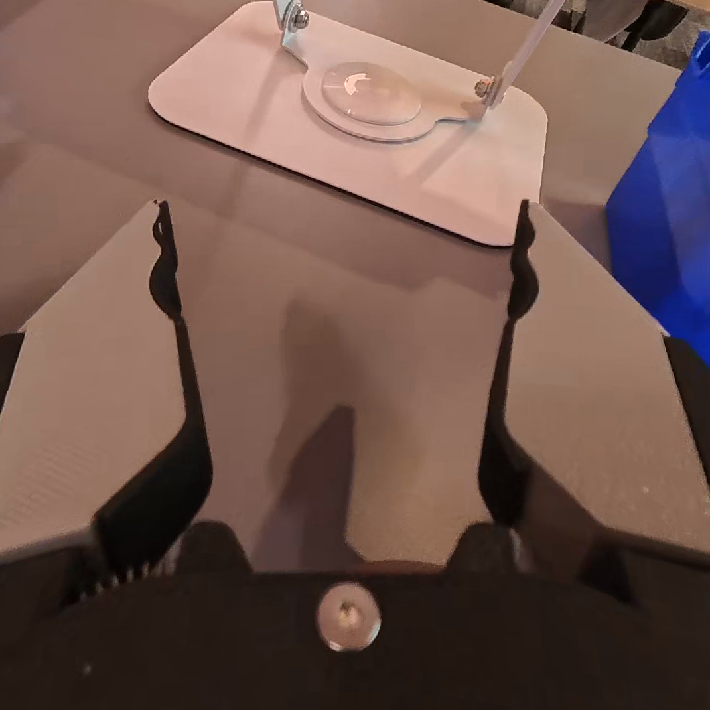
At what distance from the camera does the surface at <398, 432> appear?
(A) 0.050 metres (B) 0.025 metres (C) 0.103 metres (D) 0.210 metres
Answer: (D) 0.210 metres
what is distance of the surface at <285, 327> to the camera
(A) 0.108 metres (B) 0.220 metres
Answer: (B) 0.220 metres
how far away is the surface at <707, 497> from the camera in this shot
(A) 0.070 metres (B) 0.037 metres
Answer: (A) 0.070 metres
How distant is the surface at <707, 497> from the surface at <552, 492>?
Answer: 0.018 metres
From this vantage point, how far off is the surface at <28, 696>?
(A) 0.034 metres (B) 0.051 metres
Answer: (B) 0.051 metres
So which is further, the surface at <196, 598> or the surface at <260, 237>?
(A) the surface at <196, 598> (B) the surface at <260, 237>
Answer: (B) the surface at <260, 237>
